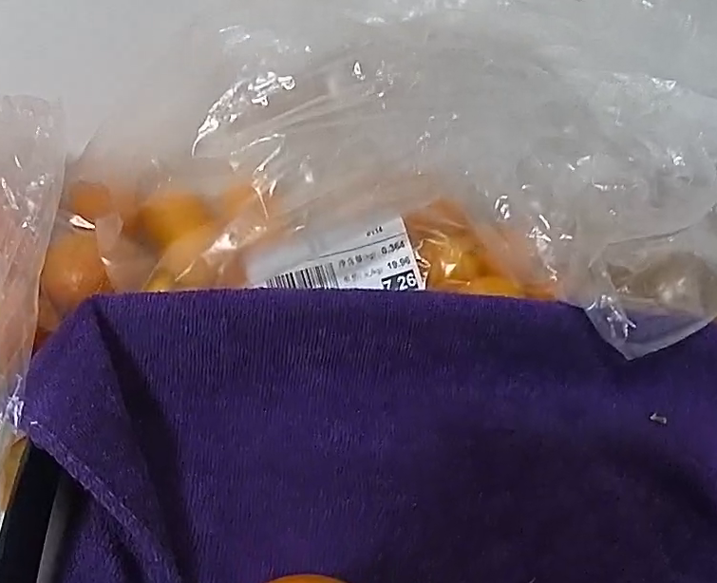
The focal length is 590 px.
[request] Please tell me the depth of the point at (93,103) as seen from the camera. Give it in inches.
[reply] 8.9 inches
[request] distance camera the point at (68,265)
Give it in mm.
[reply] 179 millimetres
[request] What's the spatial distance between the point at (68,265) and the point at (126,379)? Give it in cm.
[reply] 4.7 centimetres
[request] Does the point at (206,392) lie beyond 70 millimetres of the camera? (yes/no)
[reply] Yes
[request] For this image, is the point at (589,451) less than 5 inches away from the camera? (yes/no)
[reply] No
